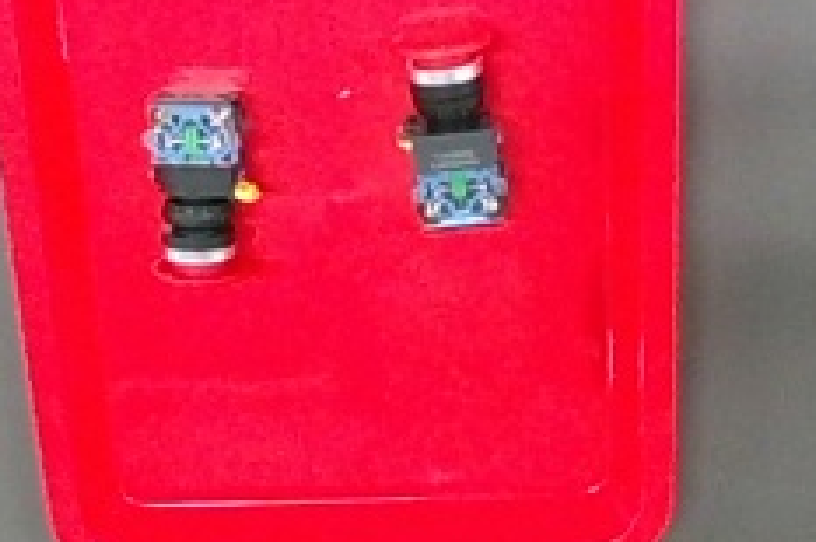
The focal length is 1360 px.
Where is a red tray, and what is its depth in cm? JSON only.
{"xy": [383, 400], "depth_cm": 58.5}
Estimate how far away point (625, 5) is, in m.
0.53
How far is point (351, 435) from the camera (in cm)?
59.0
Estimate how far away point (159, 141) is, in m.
0.52
